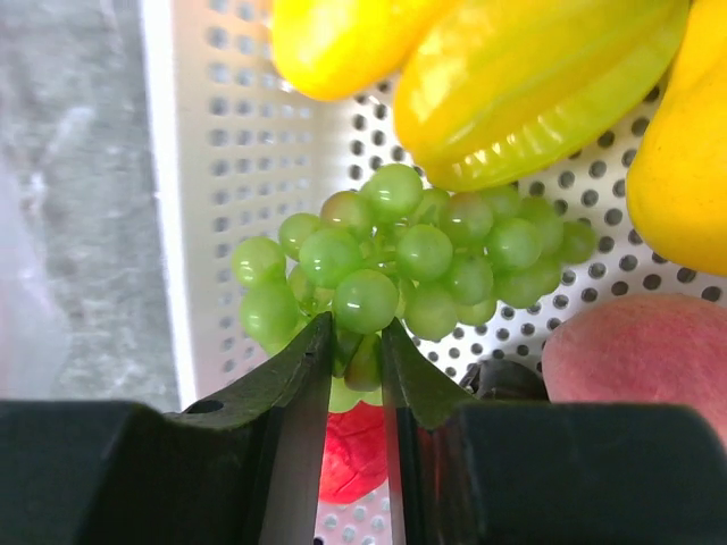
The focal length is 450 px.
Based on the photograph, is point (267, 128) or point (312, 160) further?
point (312, 160)

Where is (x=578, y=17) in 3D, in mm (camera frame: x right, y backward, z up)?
(60, -128, 73)

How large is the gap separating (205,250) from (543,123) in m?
0.134

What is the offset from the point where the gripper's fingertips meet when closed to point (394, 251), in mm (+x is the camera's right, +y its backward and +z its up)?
(13, -1, 25)

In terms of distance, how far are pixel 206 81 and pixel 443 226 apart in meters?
0.099

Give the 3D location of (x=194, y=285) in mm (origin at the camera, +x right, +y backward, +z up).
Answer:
(-72, -181, -6)

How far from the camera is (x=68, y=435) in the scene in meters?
0.032

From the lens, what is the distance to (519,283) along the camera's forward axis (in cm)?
16.0

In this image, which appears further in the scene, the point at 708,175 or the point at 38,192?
the point at 38,192

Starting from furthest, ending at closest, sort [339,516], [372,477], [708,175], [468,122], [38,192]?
[38,192] > [339,516] > [372,477] > [468,122] > [708,175]

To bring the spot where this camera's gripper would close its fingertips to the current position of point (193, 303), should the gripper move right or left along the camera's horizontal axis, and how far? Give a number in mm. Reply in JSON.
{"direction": "left", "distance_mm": 68}

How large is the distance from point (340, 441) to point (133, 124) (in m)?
0.228

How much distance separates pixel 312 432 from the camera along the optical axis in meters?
0.106

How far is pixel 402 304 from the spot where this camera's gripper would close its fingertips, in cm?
1.8

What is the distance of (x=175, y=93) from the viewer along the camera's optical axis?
151 millimetres

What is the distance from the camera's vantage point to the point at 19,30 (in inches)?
11.36

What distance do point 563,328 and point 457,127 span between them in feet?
0.288

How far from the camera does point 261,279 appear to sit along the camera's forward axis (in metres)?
0.149

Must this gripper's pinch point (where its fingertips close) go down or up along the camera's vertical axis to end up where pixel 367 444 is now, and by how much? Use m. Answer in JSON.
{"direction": "down", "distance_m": 0.064}

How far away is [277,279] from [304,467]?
0.228 ft

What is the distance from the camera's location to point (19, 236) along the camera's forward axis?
36.6cm

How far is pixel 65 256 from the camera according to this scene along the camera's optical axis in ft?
1.145

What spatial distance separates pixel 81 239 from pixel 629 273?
0.361 metres

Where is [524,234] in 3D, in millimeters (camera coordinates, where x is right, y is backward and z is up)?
(52, -154, 12)

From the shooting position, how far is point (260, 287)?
146 mm

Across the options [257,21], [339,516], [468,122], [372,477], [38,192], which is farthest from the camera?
[38,192]

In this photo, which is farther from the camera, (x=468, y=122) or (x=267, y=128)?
(x=267, y=128)
